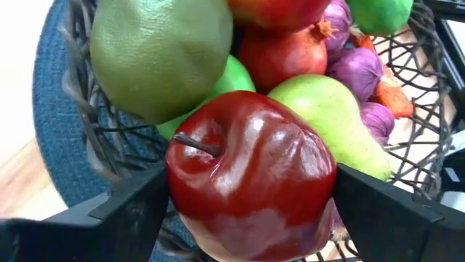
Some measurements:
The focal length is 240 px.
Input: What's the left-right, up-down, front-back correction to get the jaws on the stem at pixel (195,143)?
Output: 1.0 inches to the left, 0.8 inches up, 0.4 inches back.
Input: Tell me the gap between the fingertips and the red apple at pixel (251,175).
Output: About 1.1 inches.
